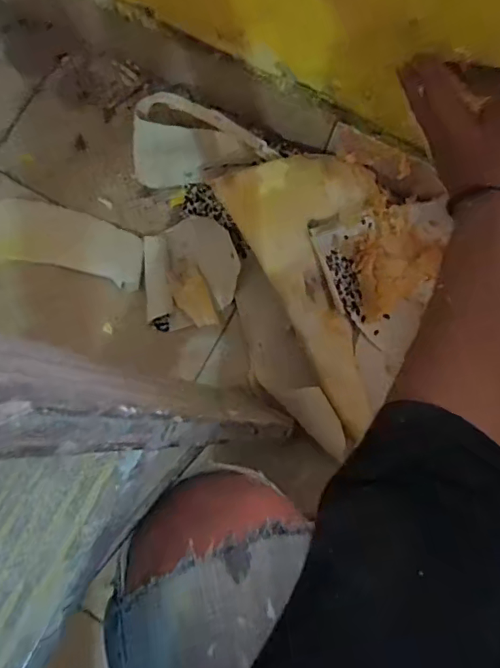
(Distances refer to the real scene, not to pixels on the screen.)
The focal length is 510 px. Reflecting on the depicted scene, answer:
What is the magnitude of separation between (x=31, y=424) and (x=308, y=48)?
506mm

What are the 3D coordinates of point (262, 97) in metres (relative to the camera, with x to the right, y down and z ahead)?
(0.014, -0.301, 0.624)

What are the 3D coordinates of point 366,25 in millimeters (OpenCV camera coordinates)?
(107, -285, 457)

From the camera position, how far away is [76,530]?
0.253 meters

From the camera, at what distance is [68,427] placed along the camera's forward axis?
0.600 feet

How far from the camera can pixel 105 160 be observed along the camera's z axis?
678mm

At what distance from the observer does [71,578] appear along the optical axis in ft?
0.825

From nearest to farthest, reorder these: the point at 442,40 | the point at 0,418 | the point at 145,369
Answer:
the point at 0,418 → the point at 442,40 → the point at 145,369

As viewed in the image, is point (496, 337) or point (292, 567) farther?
point (496, 337)

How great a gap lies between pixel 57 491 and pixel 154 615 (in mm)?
78

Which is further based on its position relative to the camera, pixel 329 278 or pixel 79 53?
pixel 79 53

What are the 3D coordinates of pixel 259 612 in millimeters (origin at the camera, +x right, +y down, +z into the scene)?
(3, 127, 251)

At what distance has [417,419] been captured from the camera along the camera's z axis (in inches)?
12.77

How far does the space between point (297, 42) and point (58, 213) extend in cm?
37.0

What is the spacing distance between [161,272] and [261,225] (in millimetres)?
167

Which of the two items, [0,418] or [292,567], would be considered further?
[292,567]

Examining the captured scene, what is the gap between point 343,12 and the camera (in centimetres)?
45.4

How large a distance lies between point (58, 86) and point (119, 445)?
65.3cm

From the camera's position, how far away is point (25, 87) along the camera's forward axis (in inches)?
27.23

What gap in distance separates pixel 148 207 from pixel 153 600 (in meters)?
0.513

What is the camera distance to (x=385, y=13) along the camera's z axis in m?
0.433

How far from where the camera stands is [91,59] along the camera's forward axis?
69.2cm

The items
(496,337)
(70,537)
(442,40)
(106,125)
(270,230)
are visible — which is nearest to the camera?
(70,537)
